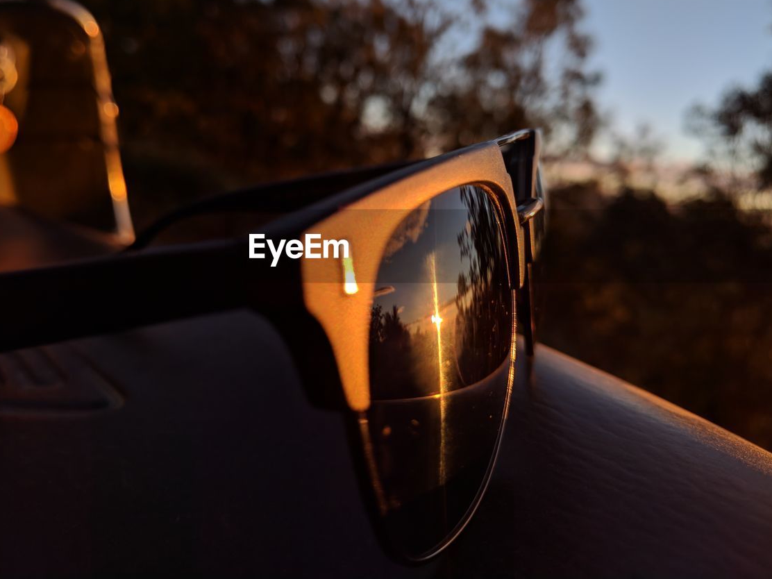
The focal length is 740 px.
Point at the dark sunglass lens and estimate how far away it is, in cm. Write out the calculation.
Position in the image: (437, 366)
Edge pixels: (418, 556), (456, 188)
Apparent size = sqrt((456 - 418)^2 + (556 - 188)^2) = 370 px
Actual size ≈ 4.1 cm
Depth = focal length * actual size / apparent size = 740 * 4.1 / 370 = 8.2 cm
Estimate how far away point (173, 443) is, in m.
0.089
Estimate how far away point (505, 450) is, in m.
0.087
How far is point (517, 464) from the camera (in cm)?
8.4
